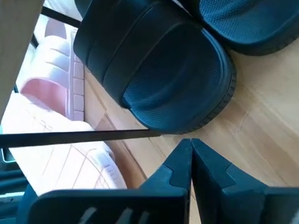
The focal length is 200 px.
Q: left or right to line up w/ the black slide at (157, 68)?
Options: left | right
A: left
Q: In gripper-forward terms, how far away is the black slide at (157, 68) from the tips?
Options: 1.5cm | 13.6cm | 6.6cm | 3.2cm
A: 6.6cm
